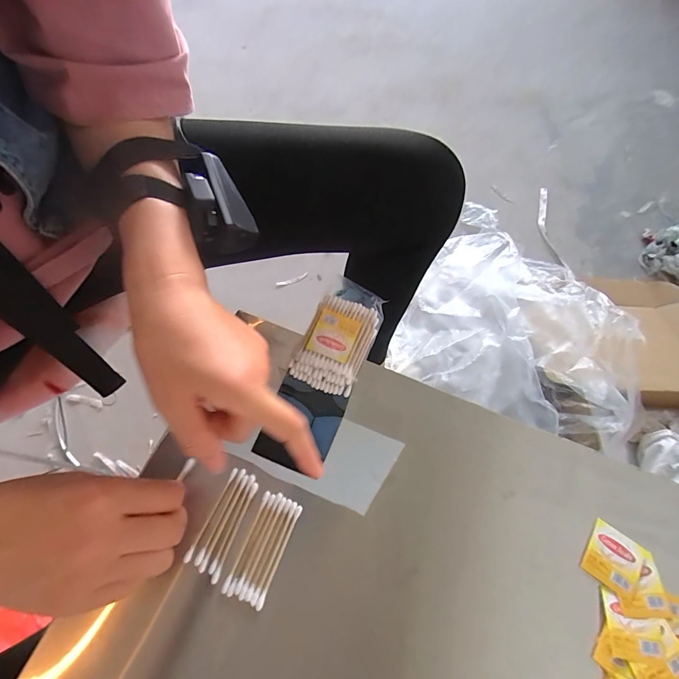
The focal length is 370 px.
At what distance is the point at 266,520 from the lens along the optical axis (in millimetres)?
285

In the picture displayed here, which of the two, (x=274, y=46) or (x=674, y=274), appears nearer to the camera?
(x=674, y=274)

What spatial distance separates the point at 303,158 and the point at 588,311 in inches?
22.25

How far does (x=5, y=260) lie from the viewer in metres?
0.26

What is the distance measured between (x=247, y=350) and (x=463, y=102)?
1.61 meters

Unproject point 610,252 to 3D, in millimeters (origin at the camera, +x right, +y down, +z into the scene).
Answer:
(779, -249, 1051)

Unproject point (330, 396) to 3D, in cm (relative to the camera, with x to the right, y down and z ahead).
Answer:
(-0.8, 5.1, 33.2)

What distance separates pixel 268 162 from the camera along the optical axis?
1.544 ft

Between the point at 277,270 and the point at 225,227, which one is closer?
the point at 225,227

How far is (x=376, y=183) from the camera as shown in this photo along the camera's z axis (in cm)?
43.6

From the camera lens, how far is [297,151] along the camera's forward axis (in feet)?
1.50

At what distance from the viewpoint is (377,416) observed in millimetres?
347

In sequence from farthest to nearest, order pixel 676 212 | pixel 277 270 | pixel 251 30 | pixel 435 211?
pixel 251 30 > pixel 676 212 > pixel 277 270 > pixel 435 211

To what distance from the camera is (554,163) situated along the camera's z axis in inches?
47.59

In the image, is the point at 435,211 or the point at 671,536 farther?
the point at 435,211

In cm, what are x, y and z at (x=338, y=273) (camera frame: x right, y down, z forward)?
(-0.2, -16.4, 91.1)

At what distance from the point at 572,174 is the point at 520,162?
0.16 m

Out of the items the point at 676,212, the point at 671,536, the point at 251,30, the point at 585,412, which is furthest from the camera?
the point at 251,30

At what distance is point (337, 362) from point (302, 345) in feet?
0.12

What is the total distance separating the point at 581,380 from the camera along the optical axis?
64.8cm

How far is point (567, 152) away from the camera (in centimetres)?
118.0

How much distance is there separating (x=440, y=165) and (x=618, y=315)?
1.570 ft

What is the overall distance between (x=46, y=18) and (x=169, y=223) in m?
0.13
